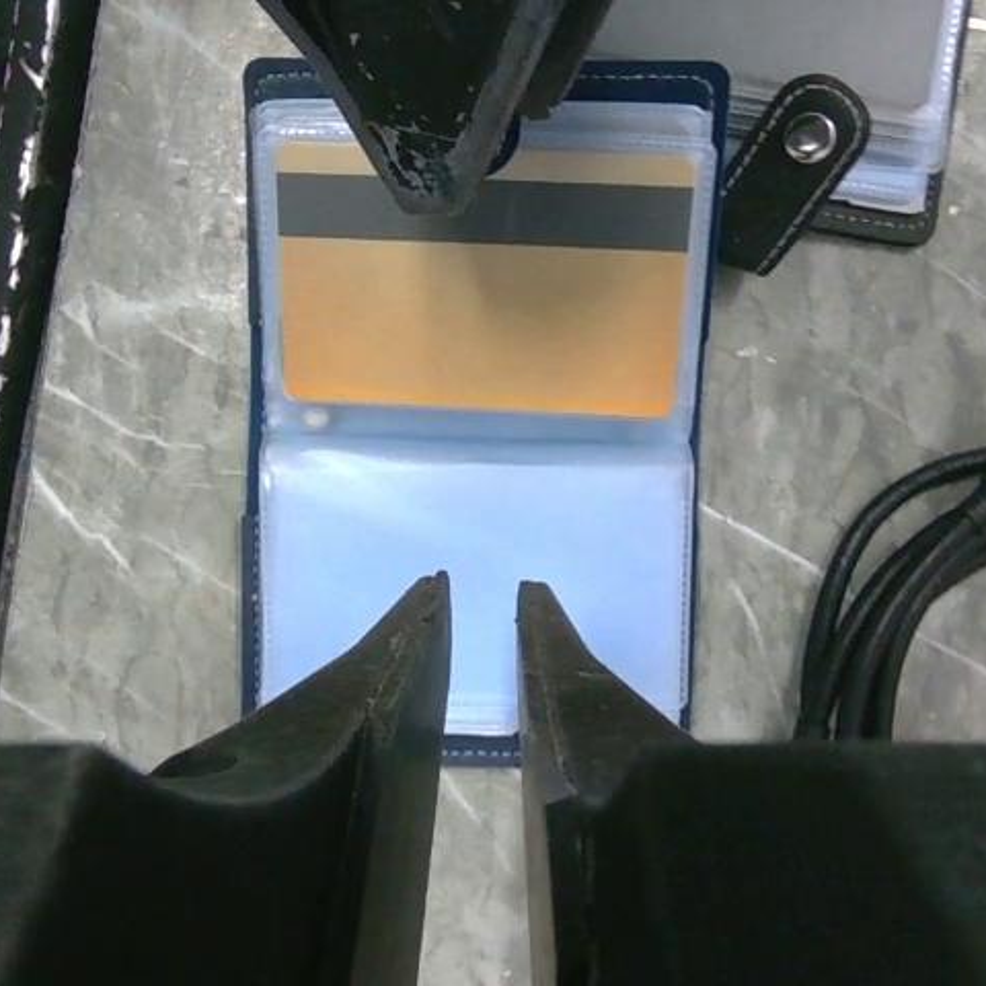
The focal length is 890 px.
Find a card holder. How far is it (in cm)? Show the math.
Position in the image: (475, 358)
Opposite edges: (253, 410), (697, 412)
Apparent span = √((697 - 253)² + (412 - 410)²) = 444 px
Real span ≈ 10.0 cm
Distance = focal length · real span / apparent span = 890 · 10.0 / 444 = 20.0 cm
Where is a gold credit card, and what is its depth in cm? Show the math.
Position in the image: (494, 309)
Opposite edges: (280, 272), (686, 287)
Apparent span = √((686 - 280)² + (287 - 272)²) = 406 px
Real span ≈ 8.6 cm
Distance = focal length · real span / apparent span = 890 · 8.6 / 406 = 18.9 cm
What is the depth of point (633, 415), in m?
0.194
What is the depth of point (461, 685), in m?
0.199
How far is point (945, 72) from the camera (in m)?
0.192
